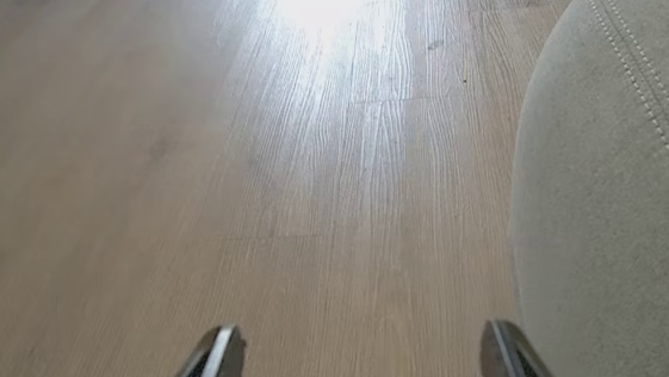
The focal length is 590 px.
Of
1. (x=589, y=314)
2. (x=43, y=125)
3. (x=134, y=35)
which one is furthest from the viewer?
(x=134, y=35)

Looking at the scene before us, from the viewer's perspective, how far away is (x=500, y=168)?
0.77m

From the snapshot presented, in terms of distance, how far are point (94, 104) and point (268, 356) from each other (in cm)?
66.5

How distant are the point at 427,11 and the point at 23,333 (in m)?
0.87

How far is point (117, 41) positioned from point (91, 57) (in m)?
0.07

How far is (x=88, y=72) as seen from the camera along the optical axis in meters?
1.16

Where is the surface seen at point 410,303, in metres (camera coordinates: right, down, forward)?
(0.081, 0.123, 0.614)

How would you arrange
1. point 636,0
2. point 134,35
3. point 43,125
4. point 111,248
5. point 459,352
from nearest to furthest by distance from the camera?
1. point 636,0
2. point 459,352
3. point 111,248
4. point 43,125
5. point 134,35

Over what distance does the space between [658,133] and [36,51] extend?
4.276 ft

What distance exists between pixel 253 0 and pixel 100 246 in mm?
748

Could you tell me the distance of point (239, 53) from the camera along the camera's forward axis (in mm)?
1136

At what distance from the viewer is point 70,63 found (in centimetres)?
121.1

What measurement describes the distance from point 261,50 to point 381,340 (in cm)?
70.5

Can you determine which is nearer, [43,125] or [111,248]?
[111,248]

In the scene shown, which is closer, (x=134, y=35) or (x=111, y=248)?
(x=111, y=248)

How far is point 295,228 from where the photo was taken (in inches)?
28.74

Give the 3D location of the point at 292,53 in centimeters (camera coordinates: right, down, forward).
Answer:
(-7.4, -24.0, 110.3)

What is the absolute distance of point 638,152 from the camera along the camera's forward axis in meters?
0.27

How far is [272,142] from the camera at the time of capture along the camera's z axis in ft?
2.90

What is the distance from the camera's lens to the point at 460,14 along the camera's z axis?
1.12m

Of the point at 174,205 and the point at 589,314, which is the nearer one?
the point at 589,314

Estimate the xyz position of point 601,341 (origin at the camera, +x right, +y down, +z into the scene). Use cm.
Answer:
(12.5, 7.2, 26.7)

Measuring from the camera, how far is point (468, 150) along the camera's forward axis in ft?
2.64
